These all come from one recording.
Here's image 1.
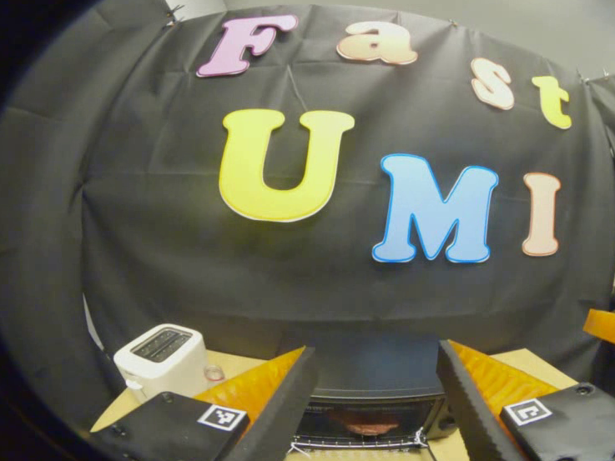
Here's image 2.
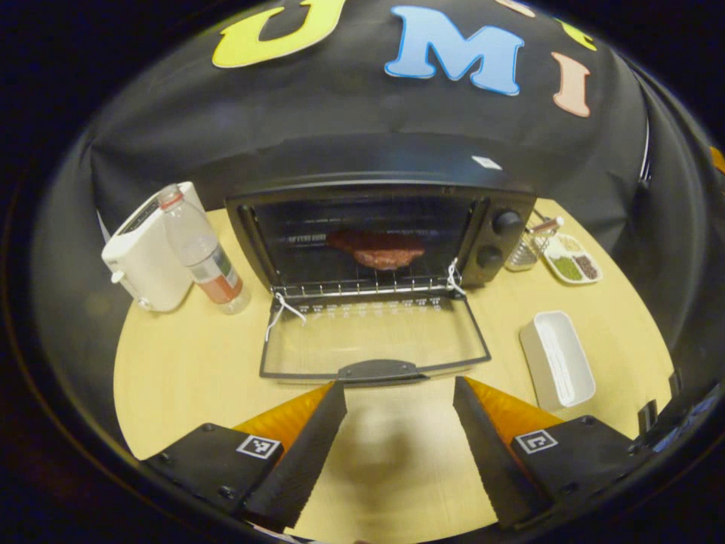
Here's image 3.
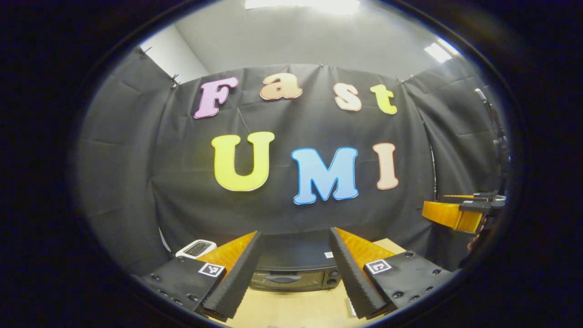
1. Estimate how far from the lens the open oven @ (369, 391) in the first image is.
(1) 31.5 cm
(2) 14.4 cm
1
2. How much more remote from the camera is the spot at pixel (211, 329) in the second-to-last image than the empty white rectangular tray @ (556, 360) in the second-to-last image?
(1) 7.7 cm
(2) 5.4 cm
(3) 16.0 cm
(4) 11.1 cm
1
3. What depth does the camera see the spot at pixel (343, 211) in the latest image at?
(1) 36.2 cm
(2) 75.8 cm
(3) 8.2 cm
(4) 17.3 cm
2
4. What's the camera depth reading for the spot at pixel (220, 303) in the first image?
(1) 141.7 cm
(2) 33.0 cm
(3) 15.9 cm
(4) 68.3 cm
4
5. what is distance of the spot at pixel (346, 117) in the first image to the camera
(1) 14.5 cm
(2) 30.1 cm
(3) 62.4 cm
3
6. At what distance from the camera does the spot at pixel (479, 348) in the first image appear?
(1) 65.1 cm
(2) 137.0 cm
1
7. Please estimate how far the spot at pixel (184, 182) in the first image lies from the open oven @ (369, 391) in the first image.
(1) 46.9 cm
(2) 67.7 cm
2
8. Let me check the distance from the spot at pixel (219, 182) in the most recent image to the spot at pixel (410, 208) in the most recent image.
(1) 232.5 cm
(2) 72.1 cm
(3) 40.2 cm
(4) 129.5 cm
4
